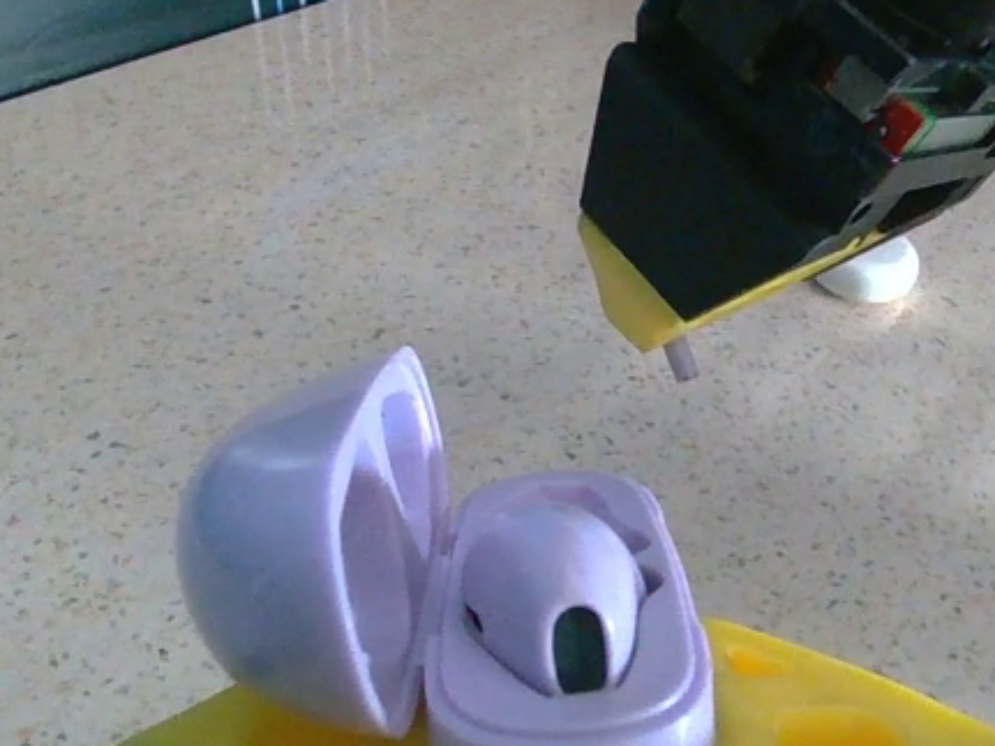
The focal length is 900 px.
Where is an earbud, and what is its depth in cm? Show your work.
Position in the image: (552, 580)
Opposite edges: (489, 529), (627, 666)
Size in the image = sqrt((627 - 489)**2 + (666 - 529)**2) = 194 px
Real size ~ 1.3 cm
Distance = focal length * real size / size in the image = 900 * 1.3 / 194 = 6.0 cm
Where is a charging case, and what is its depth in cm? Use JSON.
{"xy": [322, 543], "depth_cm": 5.6}
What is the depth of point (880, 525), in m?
0.307
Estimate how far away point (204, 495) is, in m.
0.061
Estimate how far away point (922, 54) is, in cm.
13.7
